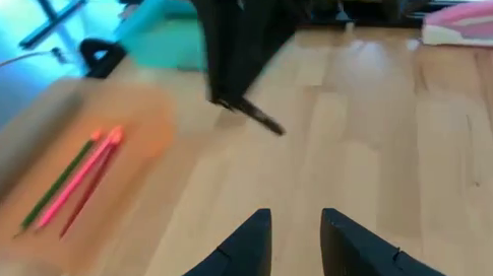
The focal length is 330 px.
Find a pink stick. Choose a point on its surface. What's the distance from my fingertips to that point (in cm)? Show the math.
Where the fingertips would meet: pixel (295, 230), depth ≈ 11.0 cm
Pink stick: pixel (116, 132), depth ≈ 48.5 cm
Ahead = object depth - fingertip depth = 48.5 - 11.0 = 37.5 cm
Right of the fingertips ≈ -23.0 cm
Down from the fingertips ≈ -7.9 cm
Straight-line distance = sqrt(ahead^2 + right^2 + down^2) = sqrt(37.5^2 + (-23.0)^2 + (-7.9)^2) = 44.7 cm
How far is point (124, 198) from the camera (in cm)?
41.7
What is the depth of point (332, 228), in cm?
9.1
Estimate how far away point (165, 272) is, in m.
0.350
